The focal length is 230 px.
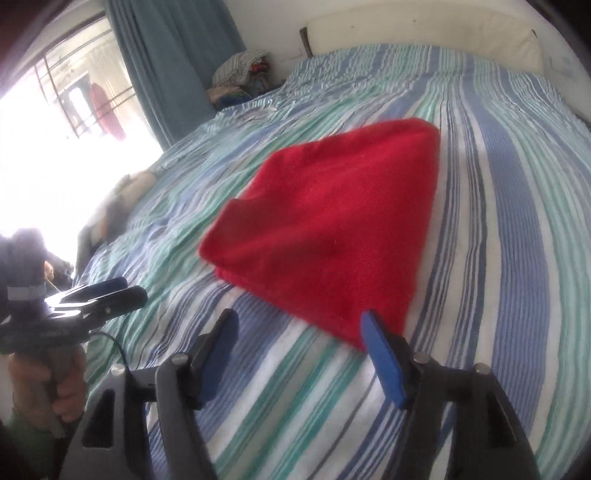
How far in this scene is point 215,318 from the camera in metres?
0.18

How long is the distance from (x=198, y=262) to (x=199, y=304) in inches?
2.21

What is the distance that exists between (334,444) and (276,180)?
23.7cm

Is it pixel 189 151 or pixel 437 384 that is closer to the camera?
pixel 437 384

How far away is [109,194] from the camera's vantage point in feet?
1.70

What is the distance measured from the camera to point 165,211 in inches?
14.94

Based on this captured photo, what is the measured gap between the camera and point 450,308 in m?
0.12

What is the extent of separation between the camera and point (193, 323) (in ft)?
0.60

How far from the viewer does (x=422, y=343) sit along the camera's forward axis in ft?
0.36

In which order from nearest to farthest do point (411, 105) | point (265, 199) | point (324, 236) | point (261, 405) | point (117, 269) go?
point (261, 405) < point (324, 236) < point (265, 199) < point (117, 269) < point (411, 105)

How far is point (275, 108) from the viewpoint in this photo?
740 millimetres

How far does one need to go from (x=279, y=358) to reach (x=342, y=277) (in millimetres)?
71

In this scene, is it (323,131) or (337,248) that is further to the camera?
(323,131)

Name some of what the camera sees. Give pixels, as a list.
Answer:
- super bright window (55, 122)

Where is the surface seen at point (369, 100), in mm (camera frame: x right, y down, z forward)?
(187, -394, 468)

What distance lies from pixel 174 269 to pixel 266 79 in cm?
210.1

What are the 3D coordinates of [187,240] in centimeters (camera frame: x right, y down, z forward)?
(-14.0, -1.7, 26.8)

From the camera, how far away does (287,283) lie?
0.17 metres
